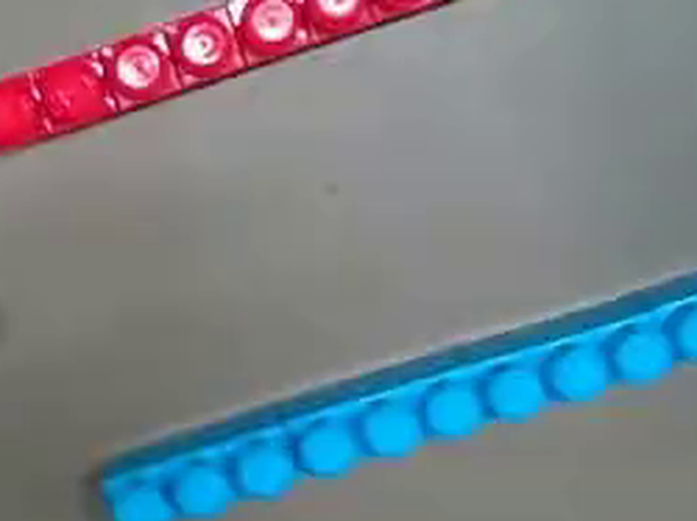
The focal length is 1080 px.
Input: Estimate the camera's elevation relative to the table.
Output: The camera is at 544 mm.
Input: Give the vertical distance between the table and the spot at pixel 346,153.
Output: Its height is 0 mm.
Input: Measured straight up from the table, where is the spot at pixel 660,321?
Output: Its height is 30 mm.
